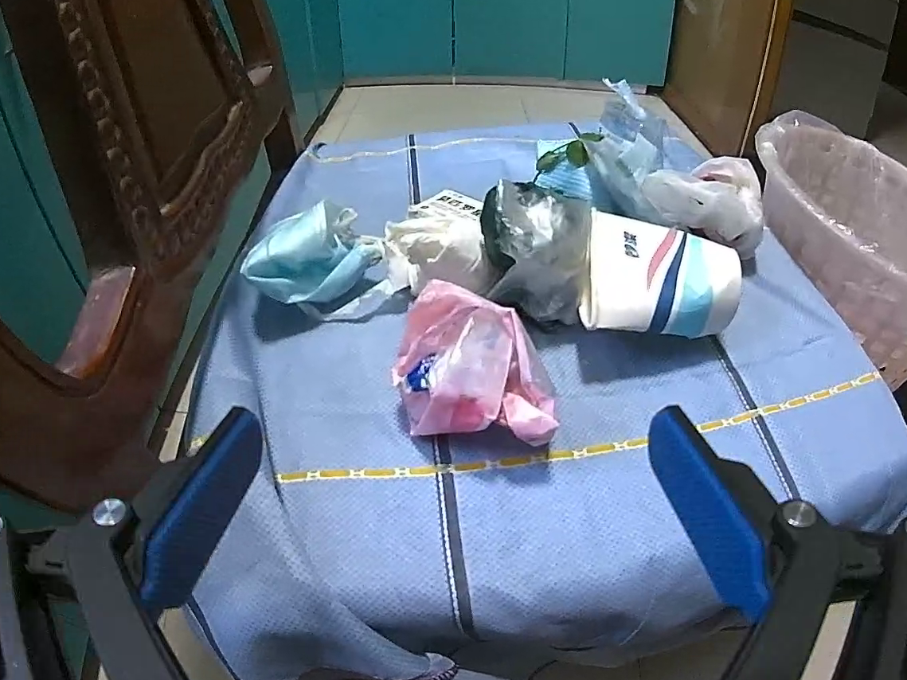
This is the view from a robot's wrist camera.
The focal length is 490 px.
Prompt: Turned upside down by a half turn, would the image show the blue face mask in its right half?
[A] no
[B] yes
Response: [B]

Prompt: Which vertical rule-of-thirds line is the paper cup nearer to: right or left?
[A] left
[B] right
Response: [B]

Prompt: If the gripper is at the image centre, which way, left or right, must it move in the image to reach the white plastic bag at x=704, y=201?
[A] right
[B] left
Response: [A]

